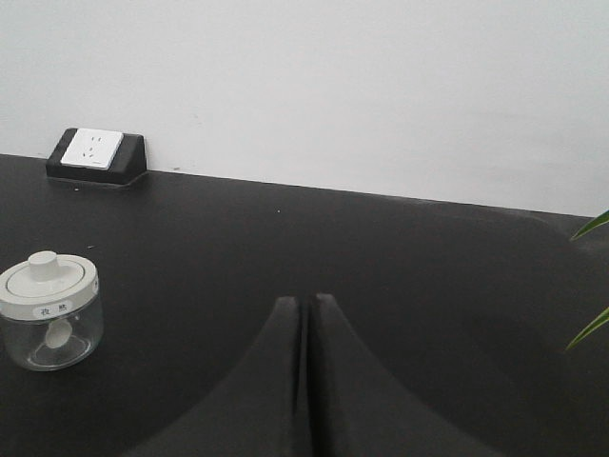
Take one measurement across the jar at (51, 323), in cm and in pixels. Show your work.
Real size: about 10.5 cm
Edges: (51, 251), (51, 370)
Size in the image = 370 - 251 = 119 px
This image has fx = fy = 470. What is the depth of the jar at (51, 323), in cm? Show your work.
Distance from the camera = focal length * real size / size in the image = 470 * 10.5 / 119 = 41.5 cm
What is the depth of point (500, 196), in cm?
86.1
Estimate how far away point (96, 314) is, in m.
0.43
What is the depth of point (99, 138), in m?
0.86
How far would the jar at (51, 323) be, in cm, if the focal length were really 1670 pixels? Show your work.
Distance from the camera = focal length * real size / size in the image = 1670 * 10.5 / 119 = 147.4 cm
